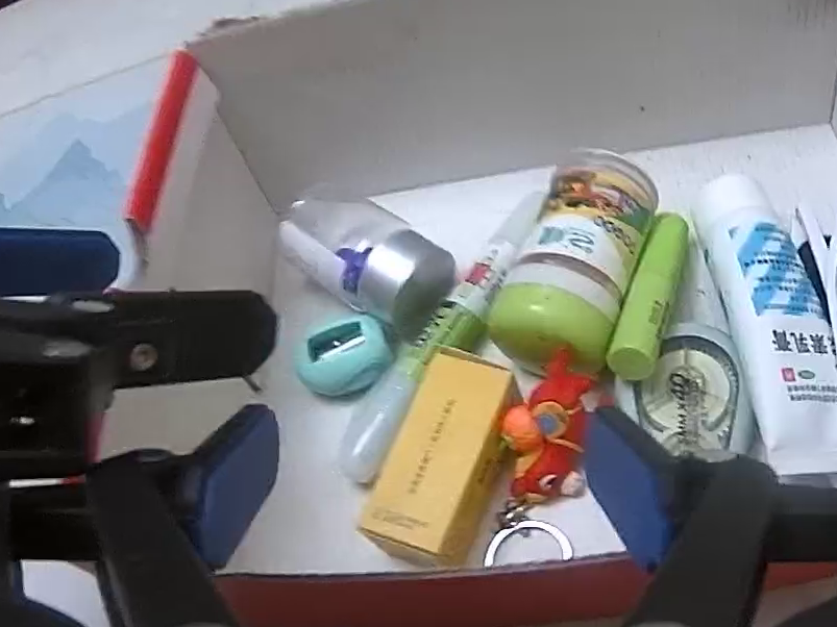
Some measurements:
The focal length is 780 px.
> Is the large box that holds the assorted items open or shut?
It is open, with its contents visible from above.
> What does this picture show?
A robot gripper with blue pads is poised over an open box with a white interior holding assorted small items, including bottles, a marker-like pen, a sharpener, a small carton, a keychain toy and a tube.
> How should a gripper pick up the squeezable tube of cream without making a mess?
Grip it gently, preferably near the firm cap, so the contents aren't squeezed out.
> open gripper how much for the teal pencil sharpener at <340, 355>? Roughly is fine.
40 mm
